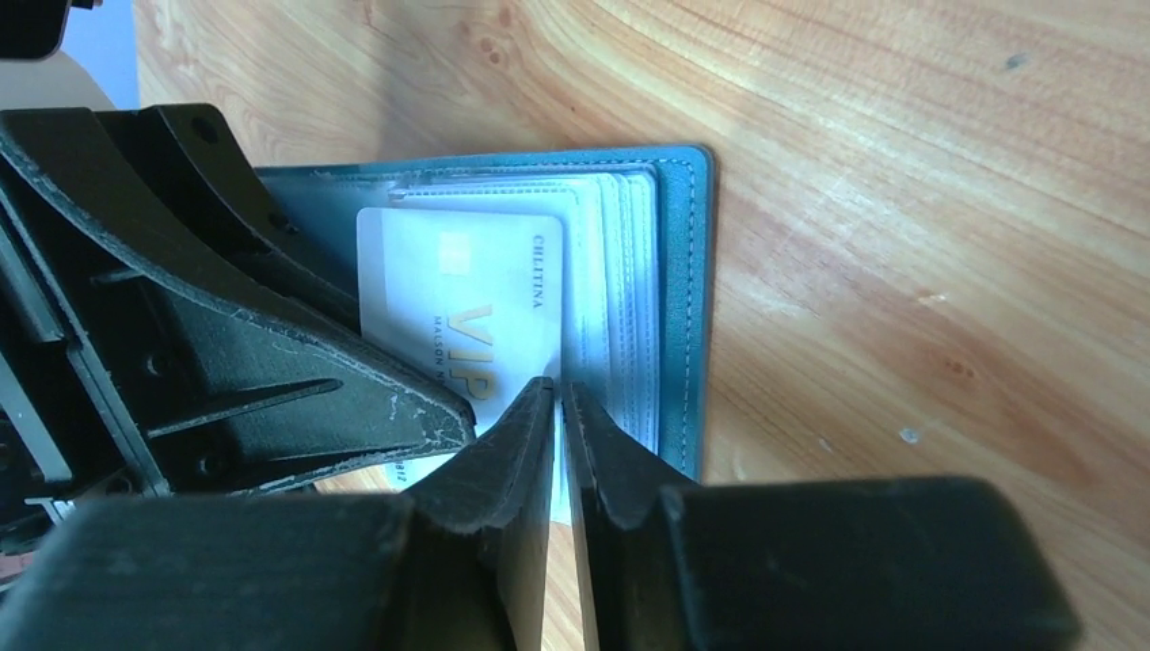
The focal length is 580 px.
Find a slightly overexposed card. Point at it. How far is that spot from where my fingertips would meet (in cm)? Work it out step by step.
Where the fingertips would meet: pixel (545, 392), depth ≈ 14.9 cm
Slightly overexposed card: pixel (460, 297), depth ≈ 14.6 cm
Ahead = object depth - fingertip depth = 14.6 - 14.9 = -0.3 cm
Right of the fingertips ≈ -2.1 cm
Down from the fingertips ≈ -2.4 cm
Distance = √(ahead² + right² + down²) = √((-0.3)² + (-2.1)² + (-2.4)²) = 3.2 cm
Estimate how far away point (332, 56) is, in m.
0.234
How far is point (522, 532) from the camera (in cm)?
8.0
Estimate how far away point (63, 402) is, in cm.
13.9
